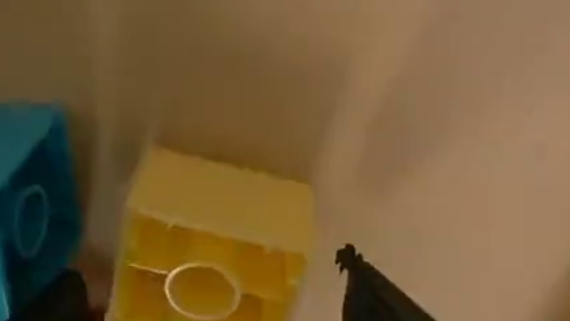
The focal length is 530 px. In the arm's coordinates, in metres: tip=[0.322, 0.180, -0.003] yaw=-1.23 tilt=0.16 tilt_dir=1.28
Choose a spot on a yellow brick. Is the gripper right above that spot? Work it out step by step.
Yellow brick: at (200, 293)
Where the gripper would land: (216, 293)
Error right in the image ≈ -0.003 m
Error up in the image ≈ 0.000 m
Image right, in the arm's axes = (cos(yaw), sin(yaw)) = (cos(-1.23), sin(-1.23)) = (0.334, -0.942)
Image up, in the arm's axes = (-sin(yaw), cos(yaw)) = (0.942, 0.334)
Move = error right · image right + error up · image up = -0.003 · (0.334, -0.942) + 0.000 · (0.942, 0.334) = (-0.001, 0.003) m
Goal = tip + move = (0.322, 0.180) + (-0.001, 0.003) = (0.321, 0.183) m
Distance to move = √((-0.001)² + 0.003²) = 0.003 m
Lined up (within 0.02 m)? 0.003 < 0.02, so yes
